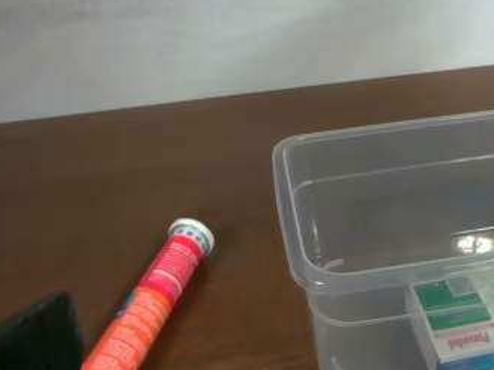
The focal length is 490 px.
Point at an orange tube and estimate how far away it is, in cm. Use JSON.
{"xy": [110, 367], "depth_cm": 25.9}
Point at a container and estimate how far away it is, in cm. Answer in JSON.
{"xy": [419, 199], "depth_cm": 34.9}
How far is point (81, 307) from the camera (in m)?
0.330
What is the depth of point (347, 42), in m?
0.627
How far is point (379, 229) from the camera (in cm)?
35.5
